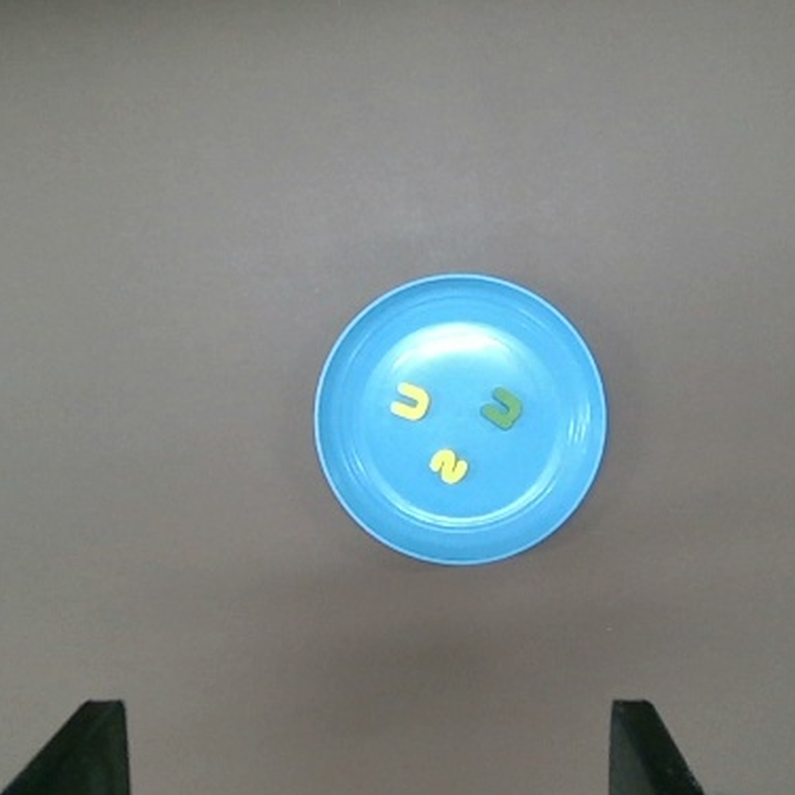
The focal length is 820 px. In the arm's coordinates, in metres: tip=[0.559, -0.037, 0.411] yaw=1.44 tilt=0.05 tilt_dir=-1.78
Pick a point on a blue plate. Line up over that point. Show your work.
Blue plate: pixel (461, 390)
Spot straight below the gripper: (437, 448)
Offset right in the image: about 0.018 m
Offset up in the image: about 0.041 m
Image right, in the arm's axes = (cos(yaw), sin(yaw)) = (cos(1.44), sin(1.44)) = (0.130, 0.991)
Image up, in the arm's axes = (-sin(yaw), cos(yaw)) = (-0.991, 0.130)
Move = offset right * image right + offset up * image up = 0.018 * (0.130, 0.991) + 0.041 * (-0.991, 0.130) = (-0.038, 0.023) m
Goal = tip + move = (0.559, -0.037) + (-0.038, 0.023) = (0.521, -0.014) m
Length of the move = sqrt((-0.038)^2 + 0.023^2) = 0.044 m
Lined up before moving (within 0.02 m)? 0.044 >= 0.02, so no
